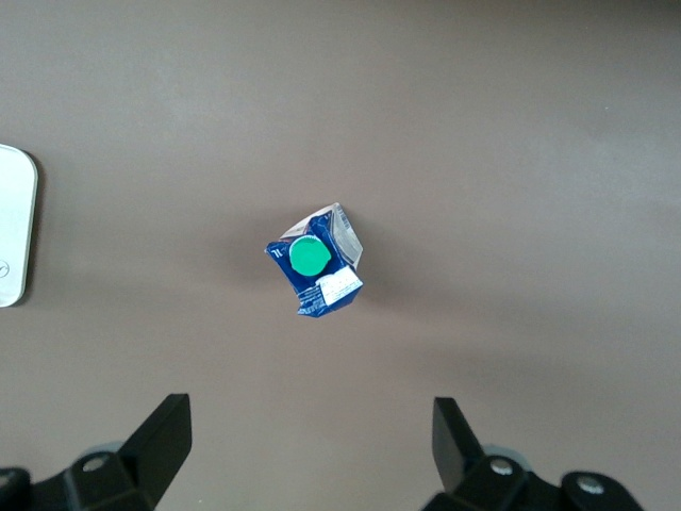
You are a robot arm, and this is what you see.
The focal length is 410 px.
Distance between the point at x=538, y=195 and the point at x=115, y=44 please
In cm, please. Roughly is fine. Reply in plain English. Measured point to point, the point at x=538, y=195 and the point at x=115, y=44 are 56 centimeters apart.
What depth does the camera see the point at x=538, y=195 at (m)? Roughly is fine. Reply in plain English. The distance from the camera to the point at x=538, y=195 is 0.52 meters.
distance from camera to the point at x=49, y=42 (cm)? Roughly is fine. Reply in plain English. The point at x=49, y=42 lies at roughly 51 centimeters from the camera.
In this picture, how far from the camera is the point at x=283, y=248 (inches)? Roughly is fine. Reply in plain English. The z-distance from the camera to the point at x=283, y=248 is 14 inches.
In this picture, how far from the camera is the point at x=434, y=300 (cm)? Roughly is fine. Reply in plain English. From where the picture was taken, the point at x=434, y=300 is about 55 centimeters away.
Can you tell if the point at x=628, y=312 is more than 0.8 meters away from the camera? No.
